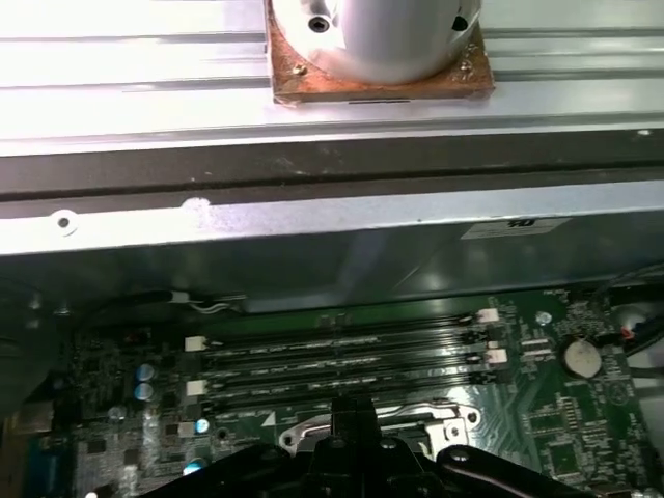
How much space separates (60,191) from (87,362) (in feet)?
0.533

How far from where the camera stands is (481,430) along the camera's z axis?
0.210m

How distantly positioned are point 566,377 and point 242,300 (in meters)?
0.179

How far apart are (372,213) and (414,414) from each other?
16.0 centimetres

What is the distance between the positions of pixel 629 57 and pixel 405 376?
1.002 feet

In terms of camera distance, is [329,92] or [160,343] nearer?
[160,343]

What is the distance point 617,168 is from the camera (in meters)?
0.085

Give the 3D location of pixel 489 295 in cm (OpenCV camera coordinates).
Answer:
(8.8, 2.3, 22.7)

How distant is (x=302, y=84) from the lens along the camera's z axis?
27.4 cm

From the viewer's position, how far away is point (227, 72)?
282 mm

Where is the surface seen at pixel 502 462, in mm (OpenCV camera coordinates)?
(44, 53, 103)

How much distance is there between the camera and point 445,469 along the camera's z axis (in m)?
0.105

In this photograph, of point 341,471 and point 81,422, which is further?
point 81,422

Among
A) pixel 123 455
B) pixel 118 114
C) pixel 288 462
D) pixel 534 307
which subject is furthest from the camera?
pixel 118 114

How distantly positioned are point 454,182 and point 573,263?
0.133m

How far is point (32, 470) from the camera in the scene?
0.585ft

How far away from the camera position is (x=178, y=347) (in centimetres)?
20.9

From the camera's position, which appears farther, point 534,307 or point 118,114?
point 118,114

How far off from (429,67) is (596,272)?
0.537ft

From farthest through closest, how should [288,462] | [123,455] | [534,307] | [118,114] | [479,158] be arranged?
[118,114] > [534,307] > [123,455] > [288,462] > [479,158]

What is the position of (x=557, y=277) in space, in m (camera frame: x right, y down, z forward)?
(0.117, 0.012, 0.209)

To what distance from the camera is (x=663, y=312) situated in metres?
0.250

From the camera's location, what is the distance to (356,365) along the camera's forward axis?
213mm
